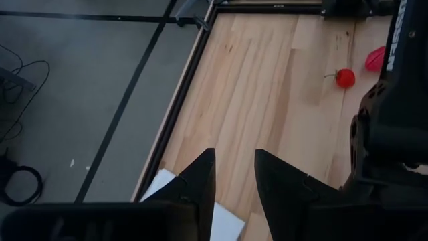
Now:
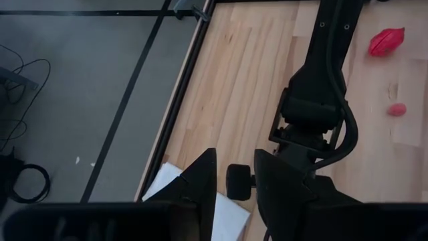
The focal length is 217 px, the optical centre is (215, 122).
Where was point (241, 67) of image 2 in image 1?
[240, 77]
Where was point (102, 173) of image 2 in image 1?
[97, 177]
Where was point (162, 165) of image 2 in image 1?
[159, 170]
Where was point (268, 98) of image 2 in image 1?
[266, 108]
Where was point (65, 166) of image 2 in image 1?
[59, 169]
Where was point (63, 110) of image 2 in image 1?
[60, 112]
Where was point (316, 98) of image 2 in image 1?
moved
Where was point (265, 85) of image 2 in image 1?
[264, 95]
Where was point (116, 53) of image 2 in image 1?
[116, 58]
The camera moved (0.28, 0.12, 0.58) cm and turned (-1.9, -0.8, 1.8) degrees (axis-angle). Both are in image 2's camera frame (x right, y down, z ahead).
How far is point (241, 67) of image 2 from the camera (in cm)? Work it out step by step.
Same point in image 1: (240, 77)
Lens distortion: small
With the camera's turn undone = (240, 77) rotated by (1.9, 0.8, -1.8) degrees = (242, 69)
Disparity in y = 69 - 67 = 2 px, too small to triangulate
Depth by eye ≈ 57.4 cm
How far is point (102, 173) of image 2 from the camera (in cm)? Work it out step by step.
Same point in image 1: (97, 177)
Lens distortion: small
With the camera's turn undone = (97, 177) rotated by (1.9, 0.8, -1.8) degrees = (103, 173)
Disparity in x = 103 - 102 = 1 px, too small to triangulate
Depth by eye ≈ 159.5 cm
